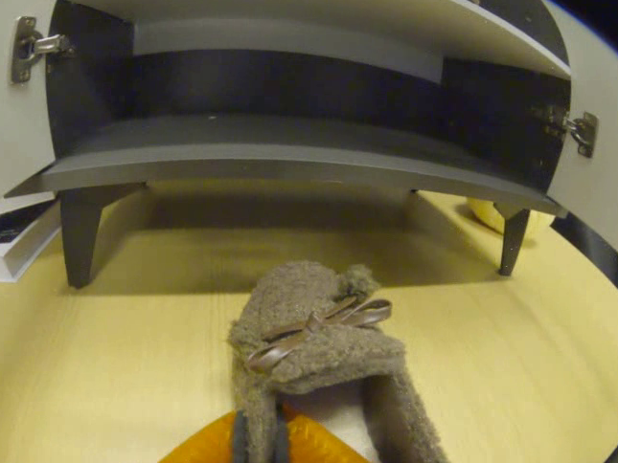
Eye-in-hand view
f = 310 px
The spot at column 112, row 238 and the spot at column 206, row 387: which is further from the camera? spot at column 112, row 238
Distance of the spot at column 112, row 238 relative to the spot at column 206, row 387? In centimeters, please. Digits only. 21.3
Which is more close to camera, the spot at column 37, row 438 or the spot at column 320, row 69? spot at column 37, row 438
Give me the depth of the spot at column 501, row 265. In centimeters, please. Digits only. 34.3
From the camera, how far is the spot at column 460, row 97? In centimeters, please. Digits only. 40.9
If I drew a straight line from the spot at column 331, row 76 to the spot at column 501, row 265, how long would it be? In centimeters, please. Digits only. 37.0
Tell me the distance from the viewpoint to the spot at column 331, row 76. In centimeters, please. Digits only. 40.1
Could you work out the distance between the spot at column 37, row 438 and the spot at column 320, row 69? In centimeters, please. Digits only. 54.0
